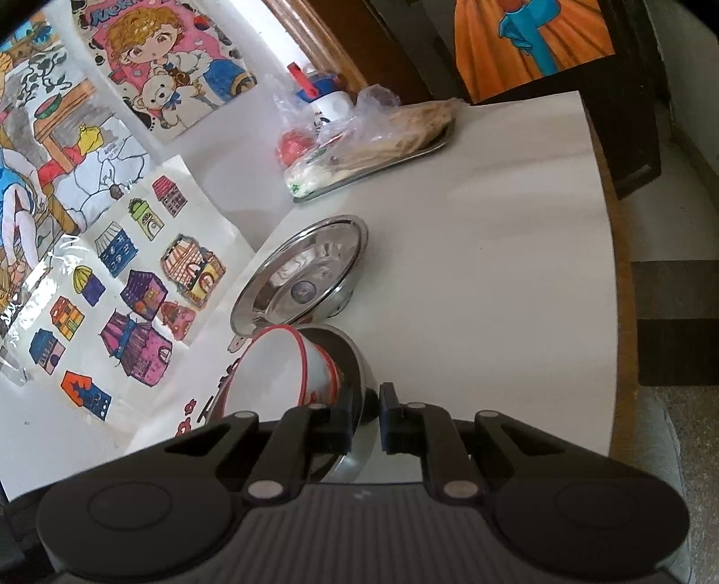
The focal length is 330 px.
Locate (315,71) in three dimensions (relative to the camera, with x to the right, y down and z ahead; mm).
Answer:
(-92, -460, 512)

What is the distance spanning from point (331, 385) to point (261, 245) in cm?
45.6

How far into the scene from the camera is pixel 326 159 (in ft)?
1.60

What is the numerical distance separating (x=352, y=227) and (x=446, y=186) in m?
0.12

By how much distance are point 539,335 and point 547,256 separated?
0.224ft

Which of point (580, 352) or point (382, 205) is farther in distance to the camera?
point (382, 205)

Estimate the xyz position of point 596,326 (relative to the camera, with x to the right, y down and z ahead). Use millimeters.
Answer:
(135, 9, 159)

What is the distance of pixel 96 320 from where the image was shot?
0.34m

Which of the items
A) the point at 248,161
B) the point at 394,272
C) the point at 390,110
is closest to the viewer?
the point at 394,272

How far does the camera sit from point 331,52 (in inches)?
19.63

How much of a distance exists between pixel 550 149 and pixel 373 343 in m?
0.28

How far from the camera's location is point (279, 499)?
5.2 centimetres

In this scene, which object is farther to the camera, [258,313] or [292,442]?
[258,313]

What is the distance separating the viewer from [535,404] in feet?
0.51

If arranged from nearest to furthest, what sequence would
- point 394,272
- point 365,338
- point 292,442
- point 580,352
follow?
point 292,442 < point 580,352 < point 365,338 < point 394,272

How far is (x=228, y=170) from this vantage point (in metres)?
0.49

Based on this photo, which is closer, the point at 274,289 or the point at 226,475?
the point at 226,475

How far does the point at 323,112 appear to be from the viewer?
0.52 metres

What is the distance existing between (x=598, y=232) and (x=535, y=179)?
3.94 inches

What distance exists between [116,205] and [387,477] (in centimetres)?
46.9

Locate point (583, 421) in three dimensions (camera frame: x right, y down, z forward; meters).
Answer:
(0.111, 0.055, 0.134)

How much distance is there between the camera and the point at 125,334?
1.213 ft

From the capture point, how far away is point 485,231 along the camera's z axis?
26.4 cm
